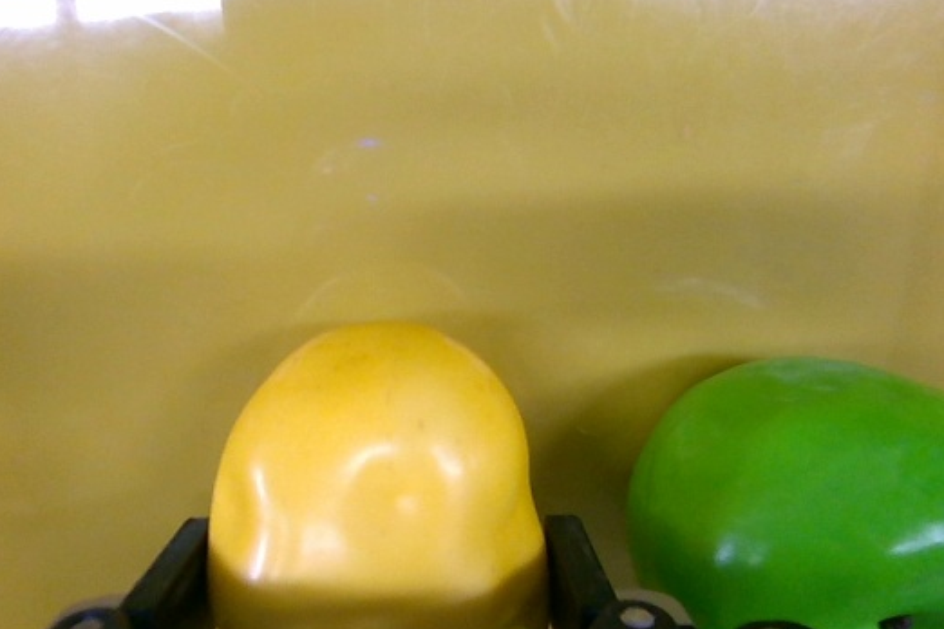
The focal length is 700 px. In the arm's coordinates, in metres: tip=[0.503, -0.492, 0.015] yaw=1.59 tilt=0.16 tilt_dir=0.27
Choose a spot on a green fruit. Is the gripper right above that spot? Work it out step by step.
Green fruit: pixel (818, 492)
Going straight down, the gripper lands at: (384, 574)
Offset right in the picture ≈ 0.081 m
Offset up in the picture ≈ 0.035 m
Picture right, in the arm's axes = (cos(yaw), sin(yaw)) = (cos(1.59), sin(1.59)) = (-0.019, 1.000)
Picture up, in the arm's axes = (-sin(yaw), cos(yaw)) = (-1.000, -0.019)
Move = offset right × picture right + offset up × picture up = 0.081 × (-0.019, 1.000) + 0.035 × (-1.000, -0.019) = (-0.037, 0.080) m
New position = tip + move = (0.503, -0.492) + (-0.037, 0.080) = (0.466, -0.412) m
Length of the move = √((-0.037)² + 0.080²) = 0.088 m
Lined up (within 0.02 m)? 0.088 ≥ 0.02, so no
